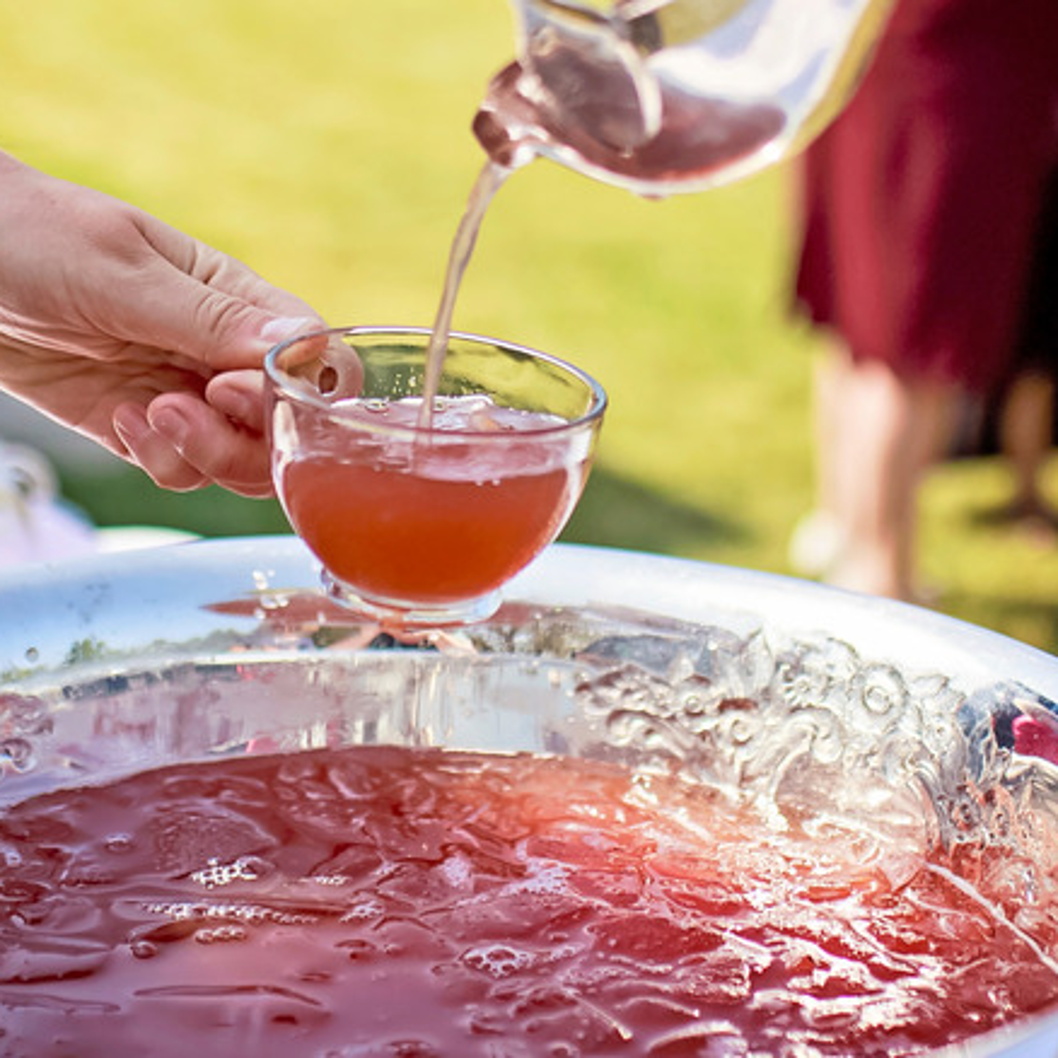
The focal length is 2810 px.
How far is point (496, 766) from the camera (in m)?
0.78
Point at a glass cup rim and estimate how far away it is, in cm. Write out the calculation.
Location: (416, 431)
Endpoints: (264, 368), (609, 399)
Size in the image = sqrt((609 - 264)**2 + (399 - 368)**2) = 346 px
Real size ~ 8.7 cm
Depth = focal length * real size / size in the image = 2810 * 8.7 / 346 = 70.7 cm
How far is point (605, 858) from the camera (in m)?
0.73
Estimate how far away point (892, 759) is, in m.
0.75
